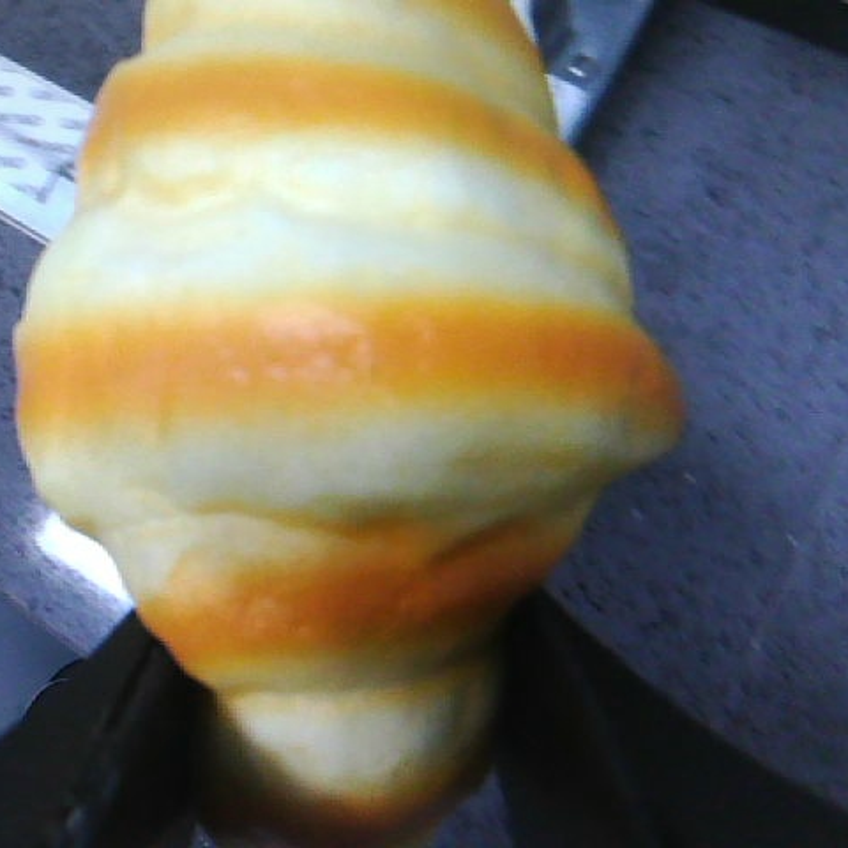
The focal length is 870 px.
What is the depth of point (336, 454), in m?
0.085
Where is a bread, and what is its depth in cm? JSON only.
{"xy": [341, 375], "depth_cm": 8.5}
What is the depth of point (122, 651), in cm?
9.8
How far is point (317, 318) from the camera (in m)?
0.086
